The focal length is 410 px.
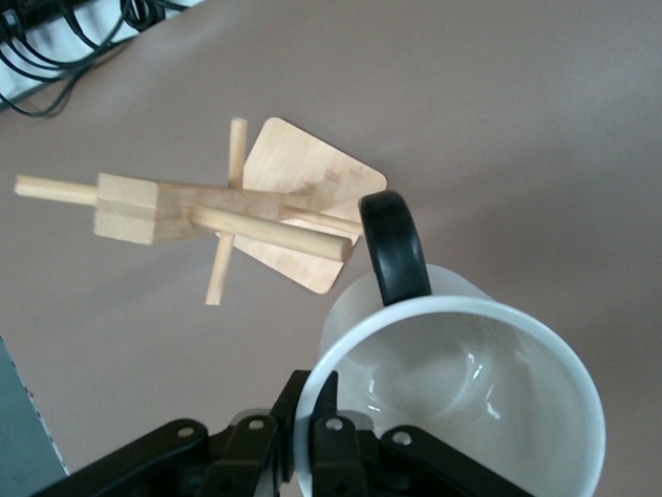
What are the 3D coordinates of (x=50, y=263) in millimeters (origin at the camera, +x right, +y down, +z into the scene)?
(-374, 20, 542)

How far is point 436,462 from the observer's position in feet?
0.323

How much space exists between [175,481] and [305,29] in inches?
18.89

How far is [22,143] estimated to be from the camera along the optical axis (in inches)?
20.78

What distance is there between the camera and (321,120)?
478 mm

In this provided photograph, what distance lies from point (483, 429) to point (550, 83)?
0.412 m

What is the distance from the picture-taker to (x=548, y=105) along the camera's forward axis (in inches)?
17.51

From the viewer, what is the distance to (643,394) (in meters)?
0.464

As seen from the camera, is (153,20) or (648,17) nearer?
(648,17)

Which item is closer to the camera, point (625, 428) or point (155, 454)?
point (155, 454)

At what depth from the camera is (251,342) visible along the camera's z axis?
1.702 feet

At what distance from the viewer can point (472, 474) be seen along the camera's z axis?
9.4cm

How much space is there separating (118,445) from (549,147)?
67.3cm

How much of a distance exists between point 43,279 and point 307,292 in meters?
0.361

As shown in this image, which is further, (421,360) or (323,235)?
(421,360)

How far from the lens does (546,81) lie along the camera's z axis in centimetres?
44.3

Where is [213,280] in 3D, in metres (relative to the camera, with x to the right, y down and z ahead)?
(-0.079, 0.022, 0.274)

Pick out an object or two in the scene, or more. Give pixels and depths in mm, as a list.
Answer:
- rack (228, 218): 180 mm
